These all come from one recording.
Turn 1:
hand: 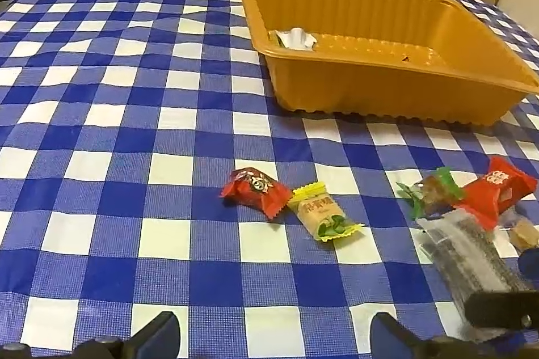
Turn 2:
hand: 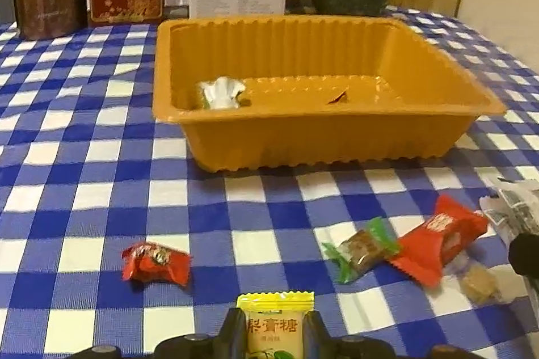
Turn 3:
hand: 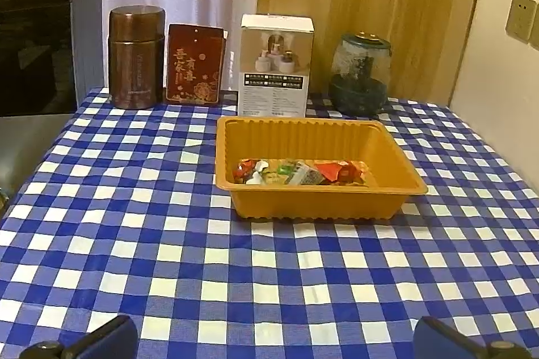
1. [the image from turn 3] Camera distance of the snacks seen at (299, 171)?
about 62.2 centimetres
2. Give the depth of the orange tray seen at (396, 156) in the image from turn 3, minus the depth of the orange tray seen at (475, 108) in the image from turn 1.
26.9 centimetres
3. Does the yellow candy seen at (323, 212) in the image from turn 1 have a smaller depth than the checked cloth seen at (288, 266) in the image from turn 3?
yes
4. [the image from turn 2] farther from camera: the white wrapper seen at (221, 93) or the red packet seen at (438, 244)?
the white wrapper
